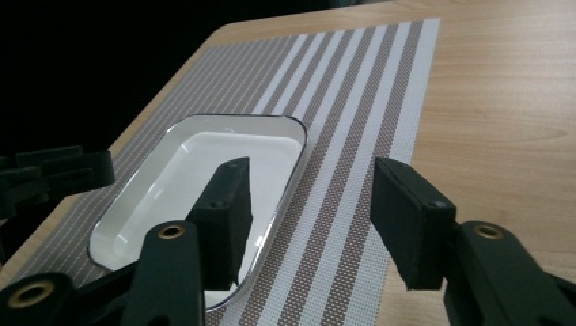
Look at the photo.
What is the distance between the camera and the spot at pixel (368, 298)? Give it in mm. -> 151 mm.
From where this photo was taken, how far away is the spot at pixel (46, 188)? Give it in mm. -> 172 mm.
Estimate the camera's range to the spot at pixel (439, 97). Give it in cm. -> 21.8 cm.
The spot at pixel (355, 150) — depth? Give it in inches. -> 8.4 in.
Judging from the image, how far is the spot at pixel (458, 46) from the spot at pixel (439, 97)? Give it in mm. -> 63 mm.
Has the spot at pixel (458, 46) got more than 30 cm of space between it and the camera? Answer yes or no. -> No.
